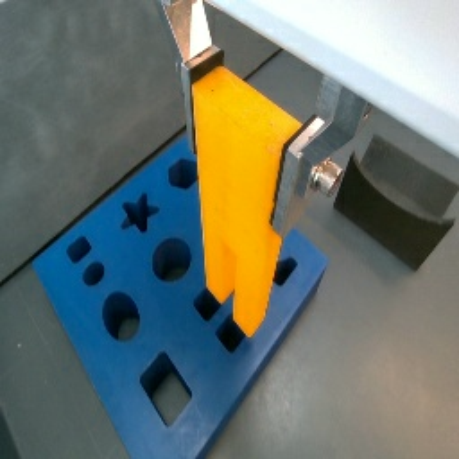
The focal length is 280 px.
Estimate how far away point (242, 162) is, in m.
0.132
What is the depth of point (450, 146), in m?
0.062
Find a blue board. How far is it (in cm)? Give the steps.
Pixel: (126, 285)
Endpoints: (71, 229), (256, 377)
Apparent span = sqrt((256 - 71)^2 + (377 - 229)^2) = 237 px
True span ≈ 23.3 cm
Depth = focal length * true span / apparent span = 280 * 23.3 / 237 = 27.5 cm
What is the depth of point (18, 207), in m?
0.345
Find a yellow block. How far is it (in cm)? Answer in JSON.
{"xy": [241, 137], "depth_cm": 12.5}
